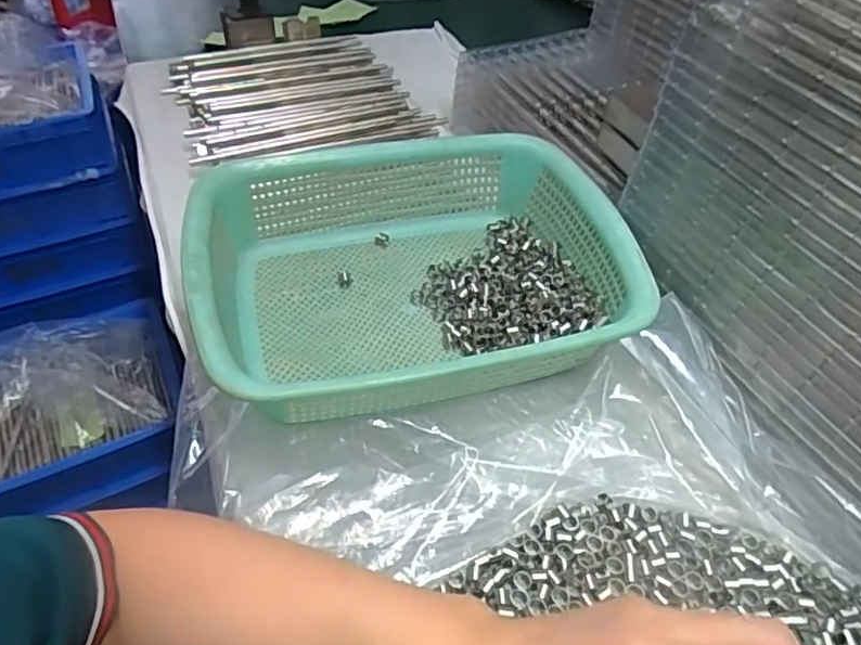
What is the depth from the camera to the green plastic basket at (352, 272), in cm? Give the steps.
Edge pixels: (186, 308), (638, 242)
True span across the view: about 33.2 cm
Span in the image = sqrt((638 - 186)^2 + (308 - 242)^2) = 457 px
Focal length: about 620 px
Depth = focal length * true span / span in the image = 620 * 33.2 / 457 = 45.0 cm
